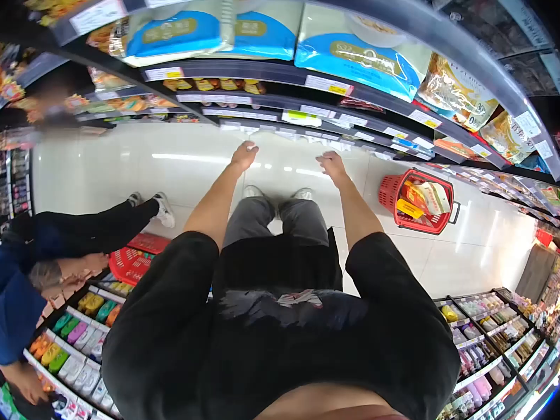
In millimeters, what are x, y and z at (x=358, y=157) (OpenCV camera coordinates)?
(493, -327, 1272)

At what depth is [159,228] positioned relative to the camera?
4.224ft

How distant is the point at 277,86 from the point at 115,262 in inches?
52.84

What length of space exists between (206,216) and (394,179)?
1.10 metres

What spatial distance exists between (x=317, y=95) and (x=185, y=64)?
386mm

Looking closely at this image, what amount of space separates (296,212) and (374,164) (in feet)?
2.49

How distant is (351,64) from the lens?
1.027 ft

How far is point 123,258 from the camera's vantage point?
1.12 metres

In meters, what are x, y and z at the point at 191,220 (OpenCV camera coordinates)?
(-0.163, 0.019, 0.378)

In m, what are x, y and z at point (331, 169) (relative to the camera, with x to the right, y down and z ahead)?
(0.146, -0.115, 0.594)

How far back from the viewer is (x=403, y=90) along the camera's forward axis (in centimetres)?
33.6

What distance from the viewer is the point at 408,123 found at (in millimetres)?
607

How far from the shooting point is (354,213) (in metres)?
0.48

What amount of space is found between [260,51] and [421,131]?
2.021 ft

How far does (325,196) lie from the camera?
1314 mm

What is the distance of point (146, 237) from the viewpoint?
1325 mm

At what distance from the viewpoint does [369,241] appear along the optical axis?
0.38 metres

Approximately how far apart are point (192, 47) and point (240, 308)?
43.6 centimetres
